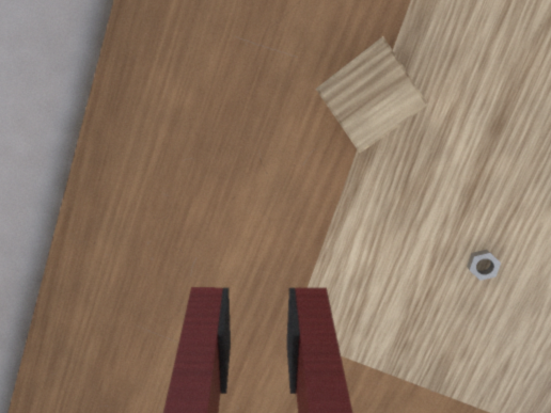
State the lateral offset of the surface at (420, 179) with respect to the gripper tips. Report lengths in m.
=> It comes to 0.119 m right.
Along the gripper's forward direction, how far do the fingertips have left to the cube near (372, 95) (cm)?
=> 20.7 cm ahead.
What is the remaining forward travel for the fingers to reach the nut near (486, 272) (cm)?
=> Close to 19.7 cm.
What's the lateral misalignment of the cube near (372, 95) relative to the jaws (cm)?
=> 7.0 cm right to line up with the cube near (372, 95).
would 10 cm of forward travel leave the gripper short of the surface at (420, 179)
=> yes
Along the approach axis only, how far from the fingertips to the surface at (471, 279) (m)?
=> Estimated 0.203 m.
